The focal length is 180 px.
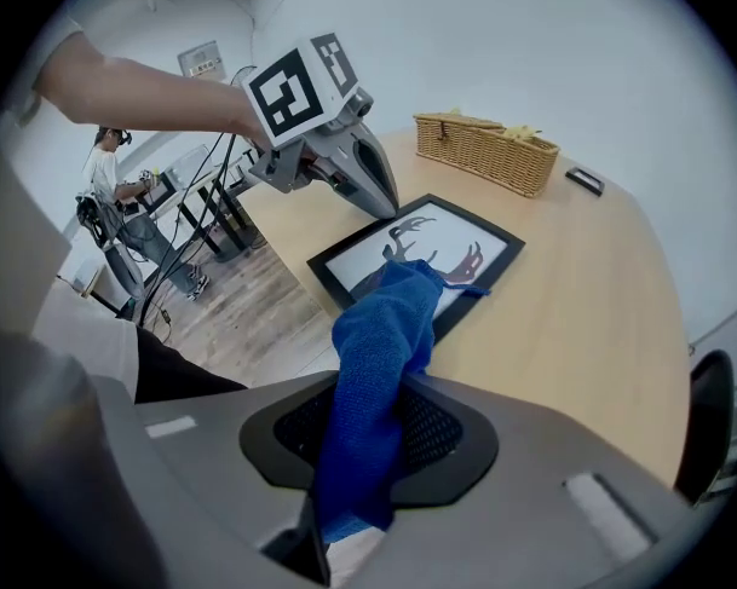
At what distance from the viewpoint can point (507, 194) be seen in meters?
0.247

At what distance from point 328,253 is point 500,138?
0.347 metres

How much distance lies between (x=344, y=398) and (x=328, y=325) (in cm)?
94.8

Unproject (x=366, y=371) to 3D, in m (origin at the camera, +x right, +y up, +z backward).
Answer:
(-0.001, -0.039, -0.088)

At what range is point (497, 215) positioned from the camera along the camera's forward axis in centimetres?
21.6

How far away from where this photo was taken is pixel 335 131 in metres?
0.125

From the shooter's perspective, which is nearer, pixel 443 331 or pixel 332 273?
pixel 443 331

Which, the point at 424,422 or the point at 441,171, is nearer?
the point at 424,422

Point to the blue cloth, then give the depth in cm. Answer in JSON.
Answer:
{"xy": [379, 356], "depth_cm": 9.5}

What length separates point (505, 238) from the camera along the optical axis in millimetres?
178

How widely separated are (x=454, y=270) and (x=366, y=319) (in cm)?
11.1

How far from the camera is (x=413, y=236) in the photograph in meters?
0.204

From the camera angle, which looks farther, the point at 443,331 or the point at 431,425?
the point at 443,331

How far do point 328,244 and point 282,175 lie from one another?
99mm

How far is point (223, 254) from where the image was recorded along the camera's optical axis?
61.61 inches

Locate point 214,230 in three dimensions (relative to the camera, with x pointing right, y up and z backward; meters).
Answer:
(-1.959, 0.784, -1.856)

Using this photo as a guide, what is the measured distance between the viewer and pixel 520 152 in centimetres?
19.6

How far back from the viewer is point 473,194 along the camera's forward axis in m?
0.254
